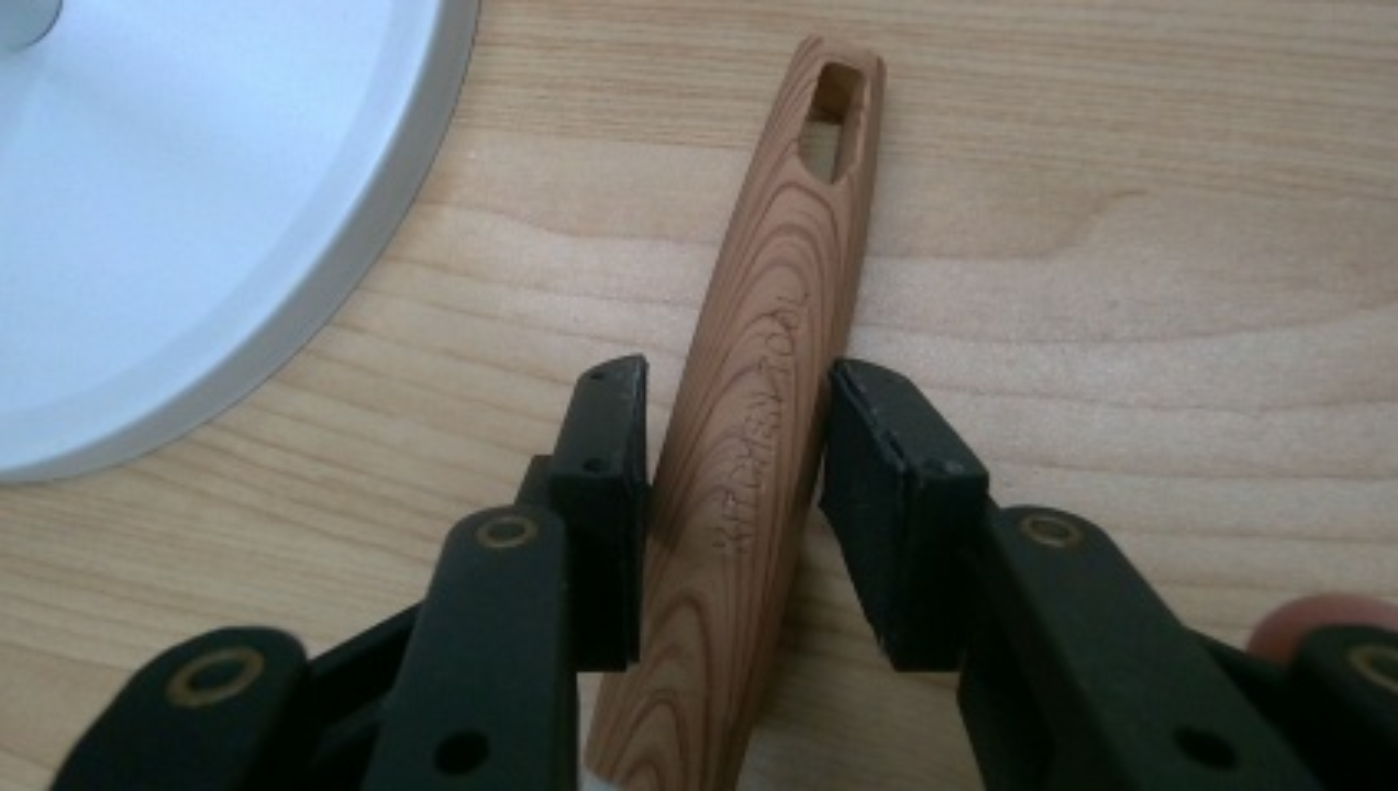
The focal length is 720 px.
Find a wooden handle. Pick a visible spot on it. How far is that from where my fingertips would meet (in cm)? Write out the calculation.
Where the fingertips would meet: at (753, 436), depth ≈ 11.2 cm
Wooden handle: at (740, 453), depth ≈ 9.0 cm
Ahead = object depth − fingertip depth = 9.0 − 11.2 = -2.2 cm
Right of the fingertips ≈ -0.3 cm
Down from the fingertips ≈ 0.1 cm
Total distance = √(ahead² + right² + down²) = √((-2.2)² + (-0.3)² + 0.1²) = 2.2 cm
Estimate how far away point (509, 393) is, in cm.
13.3
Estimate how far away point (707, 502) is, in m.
0.089
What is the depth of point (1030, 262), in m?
0.119
